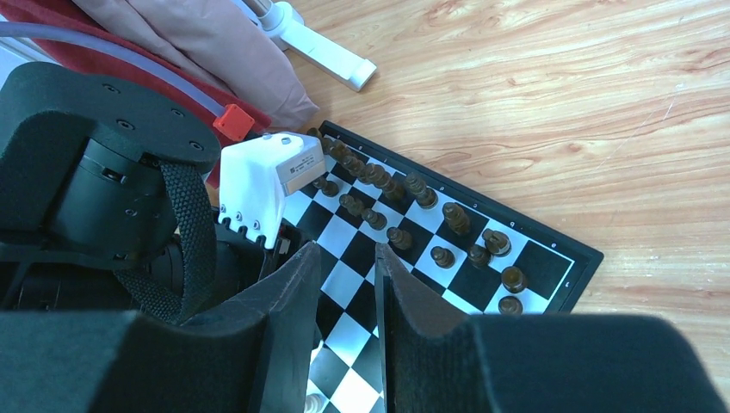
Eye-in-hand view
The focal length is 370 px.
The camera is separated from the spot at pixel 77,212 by 133 mm.
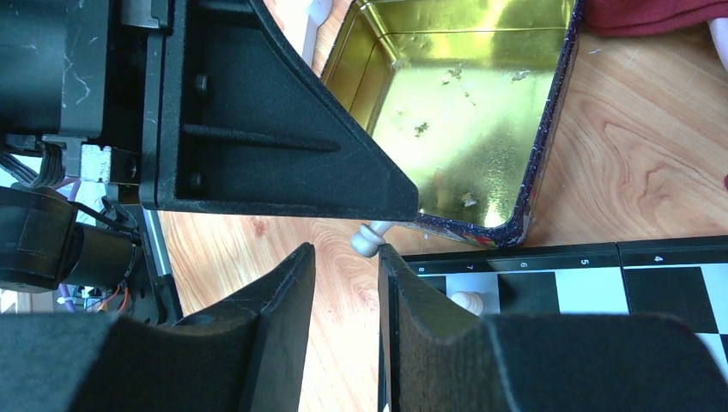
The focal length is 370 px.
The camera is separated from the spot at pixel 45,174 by 131 mm.
